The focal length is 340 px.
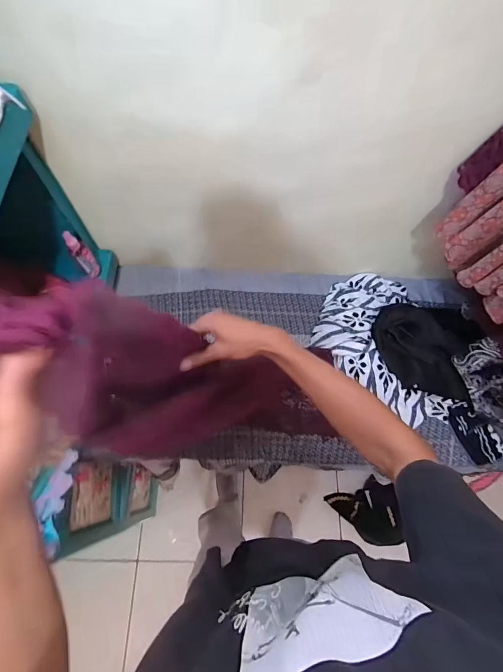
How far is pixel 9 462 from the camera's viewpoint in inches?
9.71

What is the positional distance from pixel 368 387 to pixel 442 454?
223mm

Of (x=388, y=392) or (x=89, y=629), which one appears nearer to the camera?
(x=388, y=392)

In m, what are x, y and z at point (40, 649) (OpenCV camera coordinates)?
(-0.193, 0.286, 0.310)

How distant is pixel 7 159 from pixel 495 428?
1.065 metres

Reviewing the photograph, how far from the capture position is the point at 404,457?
16.50 inches

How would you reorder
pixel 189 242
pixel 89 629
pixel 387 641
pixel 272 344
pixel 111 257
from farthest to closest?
pixel 89 629
pixel 189 242
pixel 111 257
pixel 272 344
pixel 387 641

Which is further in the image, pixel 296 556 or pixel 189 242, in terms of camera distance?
pixel 189 242

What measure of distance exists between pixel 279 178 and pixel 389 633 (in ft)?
2.930

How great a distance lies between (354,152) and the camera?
2.524ft

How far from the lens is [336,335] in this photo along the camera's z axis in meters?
0.853

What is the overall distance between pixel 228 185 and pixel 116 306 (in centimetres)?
72.4

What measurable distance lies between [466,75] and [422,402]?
0.641 m

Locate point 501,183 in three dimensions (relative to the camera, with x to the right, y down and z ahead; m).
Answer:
(0.405, -0.247, 0.550)

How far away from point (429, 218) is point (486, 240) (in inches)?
6.77

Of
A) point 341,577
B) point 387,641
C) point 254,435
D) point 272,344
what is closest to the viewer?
point 387,641

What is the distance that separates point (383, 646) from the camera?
0.242m

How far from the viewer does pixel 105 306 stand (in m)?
0.290

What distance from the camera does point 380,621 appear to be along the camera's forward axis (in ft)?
0.856

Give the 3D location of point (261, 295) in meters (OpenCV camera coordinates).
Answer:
(0.027, -0.111, 0.931)

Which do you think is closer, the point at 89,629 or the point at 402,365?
the point at 402,365

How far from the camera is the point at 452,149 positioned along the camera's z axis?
2.044ft

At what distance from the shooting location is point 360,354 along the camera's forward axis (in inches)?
32.95
